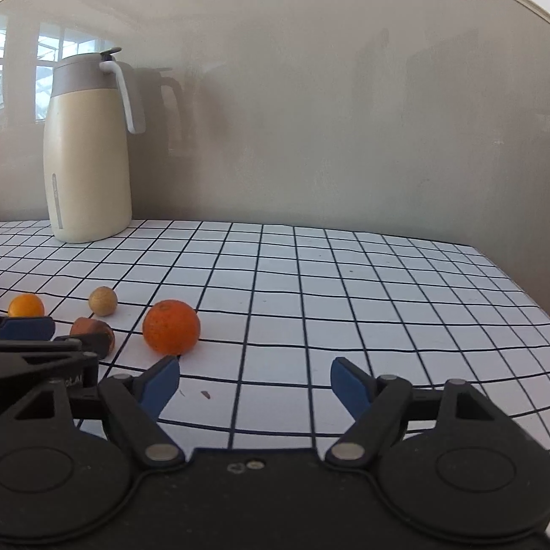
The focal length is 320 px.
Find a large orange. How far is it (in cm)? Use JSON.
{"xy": [171, 326], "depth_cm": 21.2}
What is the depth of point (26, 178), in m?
0.503
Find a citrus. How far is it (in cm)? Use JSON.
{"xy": [25, 305], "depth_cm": 22.2}
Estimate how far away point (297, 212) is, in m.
0.507
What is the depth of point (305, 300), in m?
0.303
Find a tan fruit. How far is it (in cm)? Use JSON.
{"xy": [103, 300], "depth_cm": 25.2}
